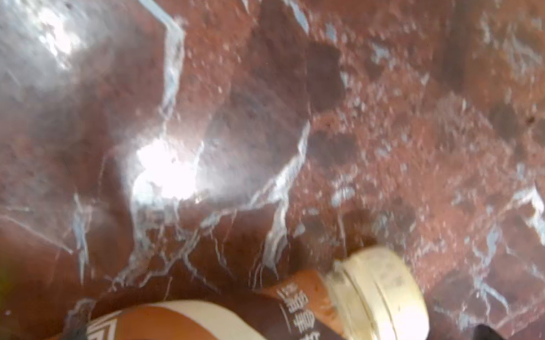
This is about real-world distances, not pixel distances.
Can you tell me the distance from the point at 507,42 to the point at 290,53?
69 millimetres

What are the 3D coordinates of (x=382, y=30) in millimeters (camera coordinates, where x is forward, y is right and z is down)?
(106, 32, -38)

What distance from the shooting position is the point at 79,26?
9.3cm

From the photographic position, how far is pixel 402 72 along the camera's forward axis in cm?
11.3

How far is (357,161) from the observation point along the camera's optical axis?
0.127 meters

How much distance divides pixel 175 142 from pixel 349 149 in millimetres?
55

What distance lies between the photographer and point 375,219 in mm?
141

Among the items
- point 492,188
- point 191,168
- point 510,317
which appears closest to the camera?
point 191,168

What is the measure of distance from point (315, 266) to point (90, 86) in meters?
0.097

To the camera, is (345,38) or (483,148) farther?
(483,148)

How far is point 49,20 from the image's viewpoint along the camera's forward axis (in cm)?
9.1

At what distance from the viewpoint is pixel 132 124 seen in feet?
0.354

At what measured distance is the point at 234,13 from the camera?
3.82 inches

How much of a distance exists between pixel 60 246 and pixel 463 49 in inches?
5.46

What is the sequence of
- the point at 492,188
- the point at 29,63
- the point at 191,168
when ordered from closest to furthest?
the point at 29,63
the point at 191,168
the point at 492,188

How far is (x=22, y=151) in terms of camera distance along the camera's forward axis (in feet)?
0.350

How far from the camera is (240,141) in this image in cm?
11.6

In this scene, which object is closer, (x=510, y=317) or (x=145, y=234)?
(x=145, y=234)

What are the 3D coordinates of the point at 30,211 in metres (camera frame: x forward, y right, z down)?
(0.116, -0.072, 0.011)

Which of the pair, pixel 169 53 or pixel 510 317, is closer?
pixel 169 53

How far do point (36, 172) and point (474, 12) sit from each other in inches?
5.29

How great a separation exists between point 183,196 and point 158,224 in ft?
0.042

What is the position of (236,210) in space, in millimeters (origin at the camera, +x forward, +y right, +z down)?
(128, -12, 12)
